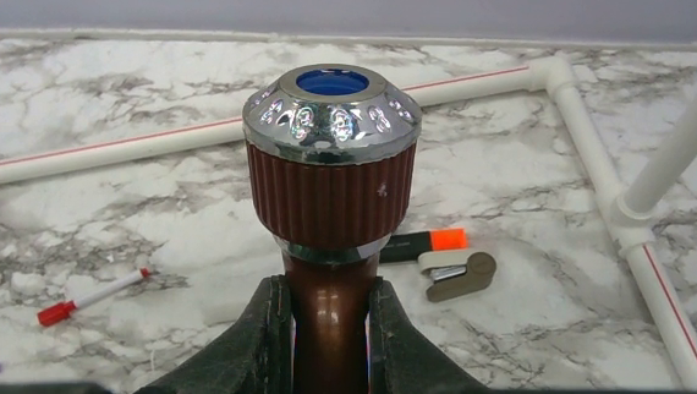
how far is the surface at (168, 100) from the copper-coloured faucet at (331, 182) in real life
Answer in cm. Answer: Approximately 57.6 centimetres
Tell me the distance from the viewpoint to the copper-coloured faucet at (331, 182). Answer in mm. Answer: Approximately 103 millimetres
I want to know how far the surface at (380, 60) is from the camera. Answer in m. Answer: Approximately 0.636 metres
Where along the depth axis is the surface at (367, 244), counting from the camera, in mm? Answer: Approximately 115 millimetres
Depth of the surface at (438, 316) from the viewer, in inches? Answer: Approximately 18.4 inches
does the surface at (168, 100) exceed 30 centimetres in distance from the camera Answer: Yes
